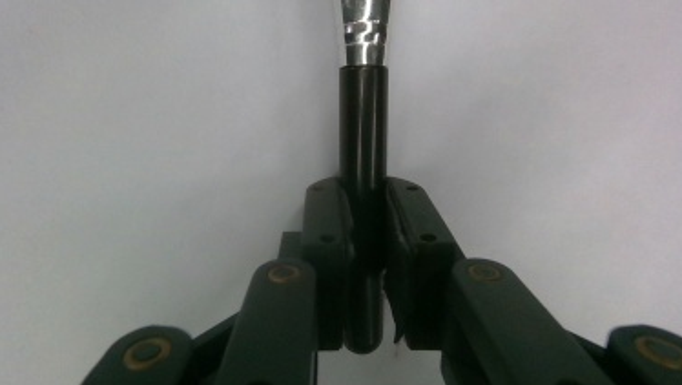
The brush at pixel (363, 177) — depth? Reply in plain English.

The brush at pixel (363, 177) sits about 0.088 metres away.

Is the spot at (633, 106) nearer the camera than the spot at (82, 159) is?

no

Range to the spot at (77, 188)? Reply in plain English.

The camera is 0.107 metres from the spot at (77, 188).

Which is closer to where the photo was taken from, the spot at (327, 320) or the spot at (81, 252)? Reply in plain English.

the spot at (327, 320)

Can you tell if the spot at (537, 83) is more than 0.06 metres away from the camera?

yes

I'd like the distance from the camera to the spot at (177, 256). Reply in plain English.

Looks like 0.112 metres.

